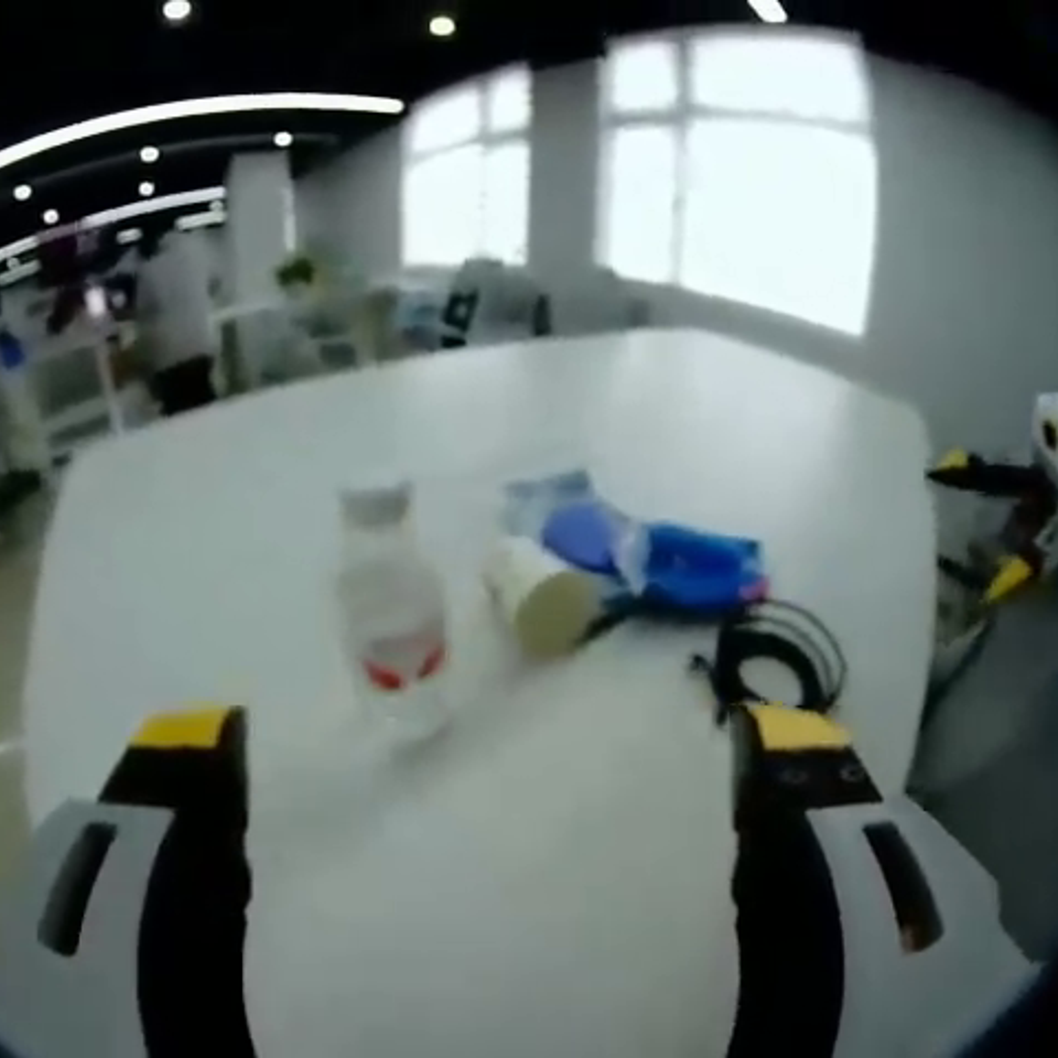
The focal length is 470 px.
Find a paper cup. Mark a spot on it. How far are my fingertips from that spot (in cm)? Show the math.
Where the fingertips would meet: pixel (472, 697), depth: about 12.4 cm
Paper cup: pixel (545, 600), depth: about 31.6 cm
Forward = object depth - fingertip depth = 31.6 - 12.4 = 19.2 cm
Right of the fingertips: about 4.6 cm
Down from the fingertips: about 0.7 cm
Distance = sqrt(forward^2 + right^2 + down^2) = sqrt(19.2^2 + 4.6^2 + 0.7^2) = 19.8 cm
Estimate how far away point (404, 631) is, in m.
0.219
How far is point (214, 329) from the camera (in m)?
2.140
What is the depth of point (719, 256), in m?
2.091
